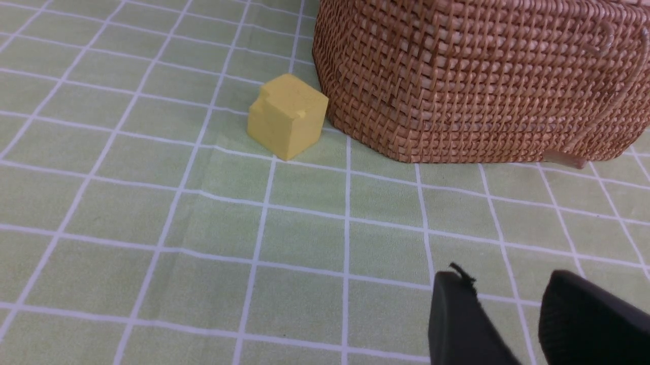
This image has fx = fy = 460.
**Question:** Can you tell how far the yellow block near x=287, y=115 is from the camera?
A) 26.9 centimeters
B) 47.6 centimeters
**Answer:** A

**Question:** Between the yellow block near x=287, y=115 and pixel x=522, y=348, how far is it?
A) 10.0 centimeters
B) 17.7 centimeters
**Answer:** B

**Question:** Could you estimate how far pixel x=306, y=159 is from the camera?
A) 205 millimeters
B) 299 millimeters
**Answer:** B

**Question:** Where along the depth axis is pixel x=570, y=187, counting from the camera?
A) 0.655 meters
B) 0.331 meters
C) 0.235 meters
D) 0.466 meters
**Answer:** B

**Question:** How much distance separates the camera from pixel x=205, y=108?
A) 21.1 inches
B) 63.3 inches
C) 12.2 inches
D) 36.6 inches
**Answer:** C

